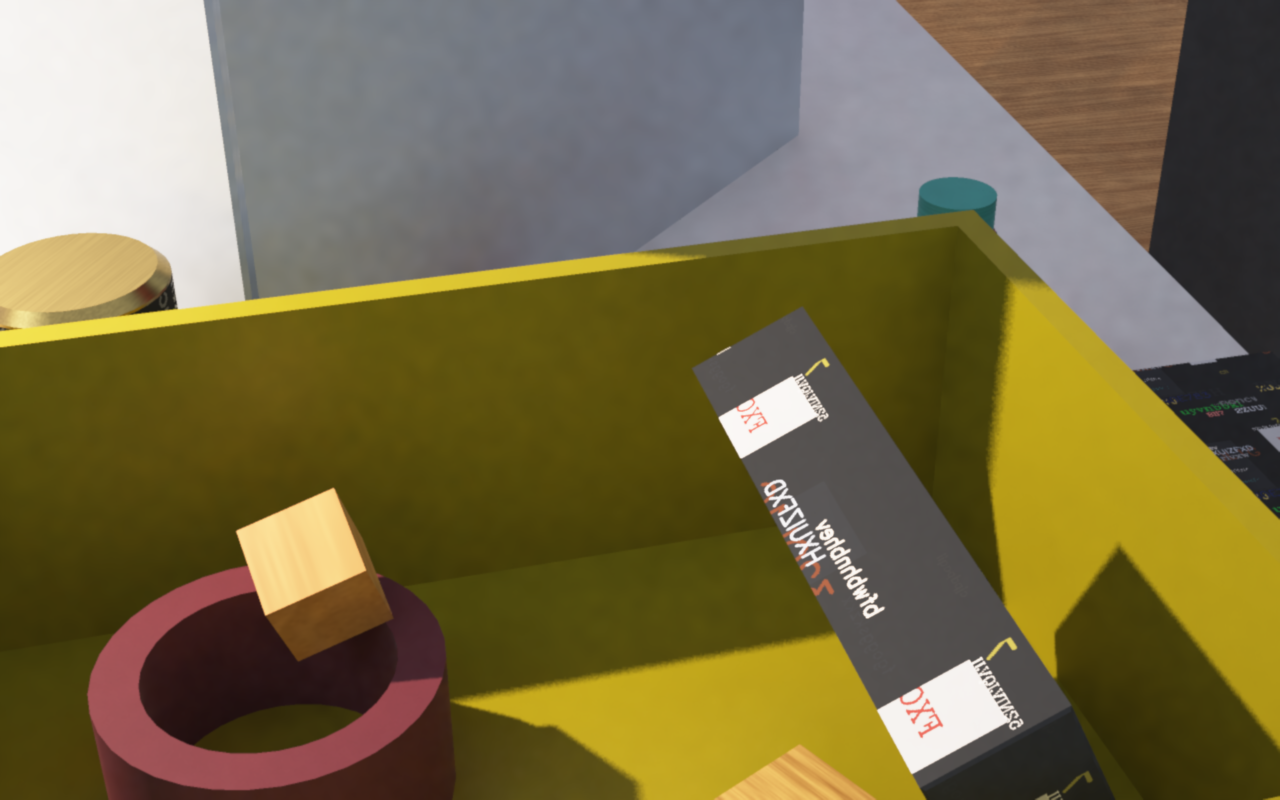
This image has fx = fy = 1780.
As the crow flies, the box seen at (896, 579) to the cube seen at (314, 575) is 18.2 cm.
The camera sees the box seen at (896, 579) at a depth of 43.4 cm.
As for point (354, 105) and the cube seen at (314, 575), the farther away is point (354, 105).
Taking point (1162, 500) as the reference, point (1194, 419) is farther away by 15.7 cm.
